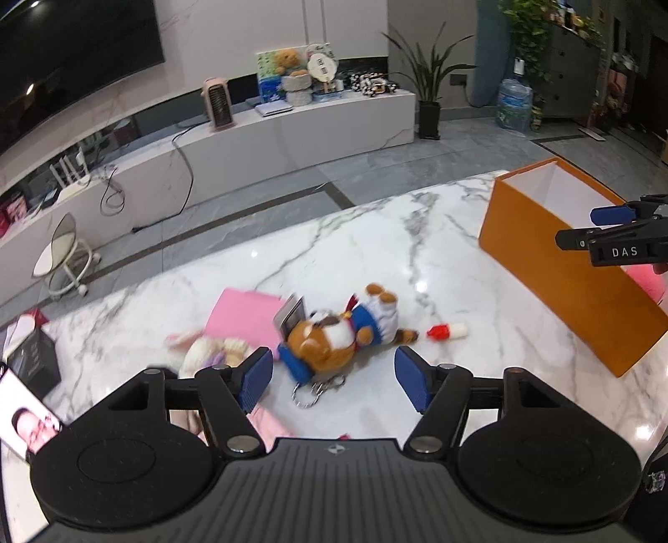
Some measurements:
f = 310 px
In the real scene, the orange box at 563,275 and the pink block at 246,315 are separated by 15 inches, point to point.
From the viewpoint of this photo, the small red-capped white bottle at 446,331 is 13 inches away.
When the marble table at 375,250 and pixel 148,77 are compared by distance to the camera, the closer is the marble table at 375,250.
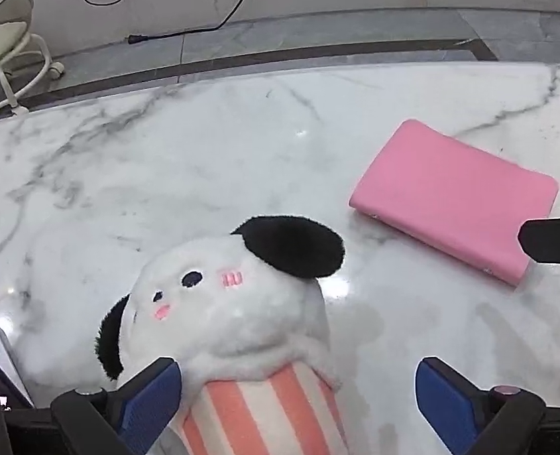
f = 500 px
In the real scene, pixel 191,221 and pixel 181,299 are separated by 5 inches, point to point.
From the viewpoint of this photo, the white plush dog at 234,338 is 6 inches away.
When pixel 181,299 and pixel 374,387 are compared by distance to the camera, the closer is pixel 181,299.
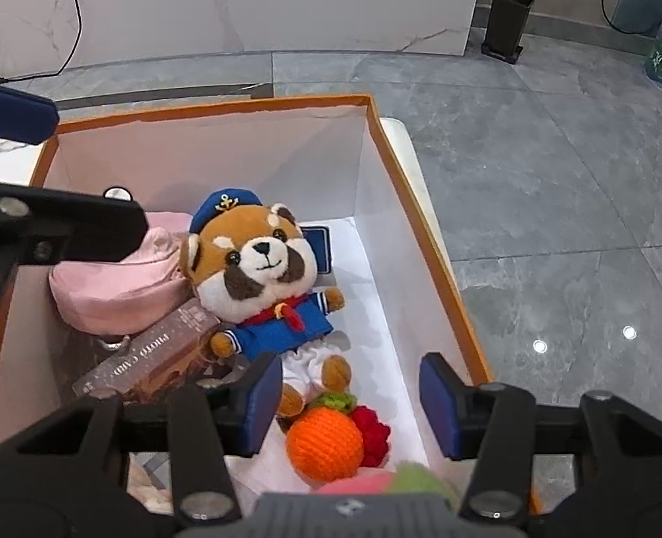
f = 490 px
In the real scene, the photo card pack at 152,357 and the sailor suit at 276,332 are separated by 3 inches, point to point.
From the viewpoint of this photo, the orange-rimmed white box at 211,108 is 11 inches away.
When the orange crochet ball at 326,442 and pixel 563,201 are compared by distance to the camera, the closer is the orange crochet ball at 326,442.
